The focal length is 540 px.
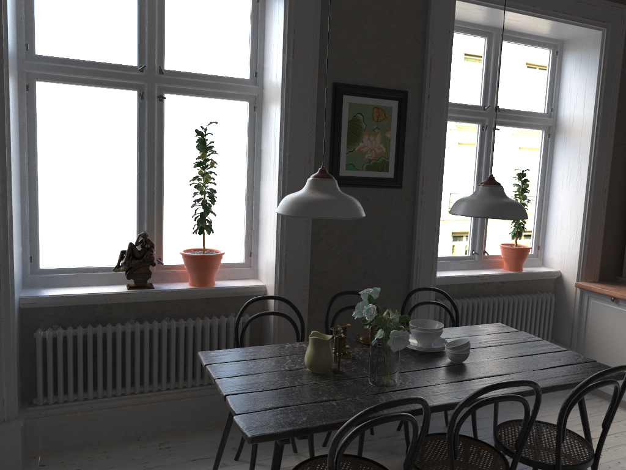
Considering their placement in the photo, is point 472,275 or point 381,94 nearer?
point 381,94

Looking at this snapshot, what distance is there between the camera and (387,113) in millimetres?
3399

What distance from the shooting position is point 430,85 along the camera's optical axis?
3479 mm

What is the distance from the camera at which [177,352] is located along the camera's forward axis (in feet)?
10.7

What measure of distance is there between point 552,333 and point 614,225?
101 cm

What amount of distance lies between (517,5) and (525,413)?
279cm

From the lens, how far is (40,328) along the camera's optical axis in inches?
114

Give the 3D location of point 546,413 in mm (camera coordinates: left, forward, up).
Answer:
(-1490, 3833, -1261)

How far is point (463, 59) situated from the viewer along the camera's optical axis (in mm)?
8277

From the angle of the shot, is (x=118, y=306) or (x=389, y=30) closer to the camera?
(x=118, y=306)

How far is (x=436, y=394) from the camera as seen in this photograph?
228cm

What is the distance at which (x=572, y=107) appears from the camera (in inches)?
170

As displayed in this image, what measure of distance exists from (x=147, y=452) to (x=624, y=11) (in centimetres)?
449

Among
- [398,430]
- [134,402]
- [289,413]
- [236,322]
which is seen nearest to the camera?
[289,413]

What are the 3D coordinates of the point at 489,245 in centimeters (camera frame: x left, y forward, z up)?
(-254, 896, -18)

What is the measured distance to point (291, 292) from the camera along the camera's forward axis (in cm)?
326

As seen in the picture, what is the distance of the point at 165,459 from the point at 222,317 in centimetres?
83

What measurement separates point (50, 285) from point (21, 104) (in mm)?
1002

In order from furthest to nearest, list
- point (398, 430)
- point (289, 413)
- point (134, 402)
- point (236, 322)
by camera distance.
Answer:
1. point (398, 430)
2. point (134, 402)
3. point (236, 322)
4. point (289, 413)

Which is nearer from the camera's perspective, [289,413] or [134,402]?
[289,413]

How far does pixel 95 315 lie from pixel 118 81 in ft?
4.38

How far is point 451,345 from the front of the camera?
273 cm

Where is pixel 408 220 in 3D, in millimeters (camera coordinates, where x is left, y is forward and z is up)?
(-477, 3576, 95)
